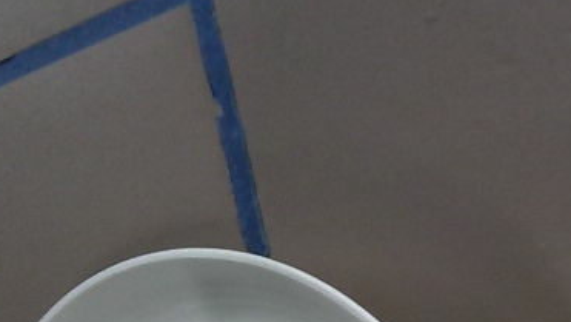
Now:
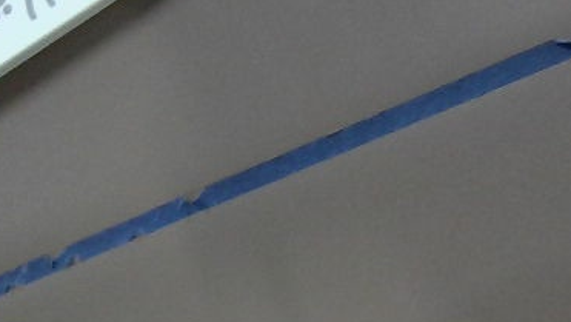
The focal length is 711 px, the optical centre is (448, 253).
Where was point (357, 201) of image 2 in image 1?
out of view
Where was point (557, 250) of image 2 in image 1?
out of view
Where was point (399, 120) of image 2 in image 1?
out of view
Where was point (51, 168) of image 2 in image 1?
out of view
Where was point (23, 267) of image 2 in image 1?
out of view
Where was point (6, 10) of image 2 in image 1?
out of view
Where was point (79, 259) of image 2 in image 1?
out of view
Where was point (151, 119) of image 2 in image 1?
out of view
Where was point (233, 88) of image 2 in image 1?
out of view
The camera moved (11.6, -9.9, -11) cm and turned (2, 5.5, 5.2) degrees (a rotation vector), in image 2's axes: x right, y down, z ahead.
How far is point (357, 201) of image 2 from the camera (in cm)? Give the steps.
Same point in image 1: out of view, so can't triangulate
Depth by eye ≈ 30.9 cm
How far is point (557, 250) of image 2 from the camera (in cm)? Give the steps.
Same point in image 1: out of view, so can't triangulate
Depth by eye ≈ 29.0 cm
